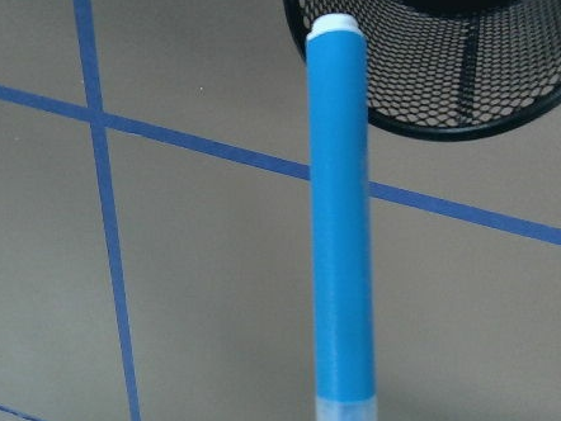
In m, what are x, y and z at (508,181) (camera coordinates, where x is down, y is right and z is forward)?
(-0.014, 0.114, 0.291)

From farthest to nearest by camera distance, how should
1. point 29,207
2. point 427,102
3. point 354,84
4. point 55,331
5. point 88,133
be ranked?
point 55,331 → point 29,207 → point 88,133 → point 427,102 → point 354,84

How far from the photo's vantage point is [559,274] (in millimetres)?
315

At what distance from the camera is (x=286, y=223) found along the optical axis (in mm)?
353

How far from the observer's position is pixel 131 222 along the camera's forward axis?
1.291ft

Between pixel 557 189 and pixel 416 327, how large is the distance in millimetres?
132

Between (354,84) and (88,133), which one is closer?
(354,84)

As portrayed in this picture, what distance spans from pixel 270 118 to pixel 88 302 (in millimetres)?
246

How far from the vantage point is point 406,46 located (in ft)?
0.738

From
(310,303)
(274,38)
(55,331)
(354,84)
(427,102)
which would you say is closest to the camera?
(354,84)

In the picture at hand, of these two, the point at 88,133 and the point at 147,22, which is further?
the point at 88,133

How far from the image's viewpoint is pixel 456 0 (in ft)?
0.808

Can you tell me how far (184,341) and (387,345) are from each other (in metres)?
0.162

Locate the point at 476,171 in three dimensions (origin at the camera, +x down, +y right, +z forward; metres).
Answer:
(-0.020, 0.099, 0.293)

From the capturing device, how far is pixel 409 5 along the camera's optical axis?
252mm

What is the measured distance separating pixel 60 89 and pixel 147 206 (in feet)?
0.288

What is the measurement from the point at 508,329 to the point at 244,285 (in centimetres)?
17.0

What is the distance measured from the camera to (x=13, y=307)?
50.4 centimetres

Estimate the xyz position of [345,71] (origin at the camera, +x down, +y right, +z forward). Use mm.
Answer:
(-32, 15, 135)

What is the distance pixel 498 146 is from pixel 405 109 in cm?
11.2

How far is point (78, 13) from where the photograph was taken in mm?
307

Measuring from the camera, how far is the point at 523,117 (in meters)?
0.170

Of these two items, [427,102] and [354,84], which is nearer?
[354,84]
